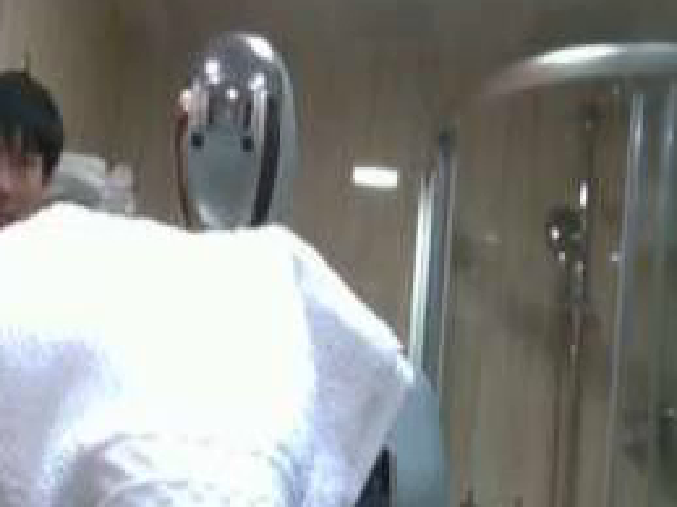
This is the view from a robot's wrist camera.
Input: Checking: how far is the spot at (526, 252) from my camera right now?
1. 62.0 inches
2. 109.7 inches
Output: 2.
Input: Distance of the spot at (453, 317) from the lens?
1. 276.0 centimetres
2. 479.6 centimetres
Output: 1.
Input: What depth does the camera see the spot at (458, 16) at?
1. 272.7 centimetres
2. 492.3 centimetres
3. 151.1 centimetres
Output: 1.
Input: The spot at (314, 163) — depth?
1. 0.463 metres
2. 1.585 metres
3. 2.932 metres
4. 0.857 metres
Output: 3.
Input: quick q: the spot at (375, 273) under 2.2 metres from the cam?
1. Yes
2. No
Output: 2.
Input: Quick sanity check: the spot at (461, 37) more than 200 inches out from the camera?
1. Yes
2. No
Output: 2.
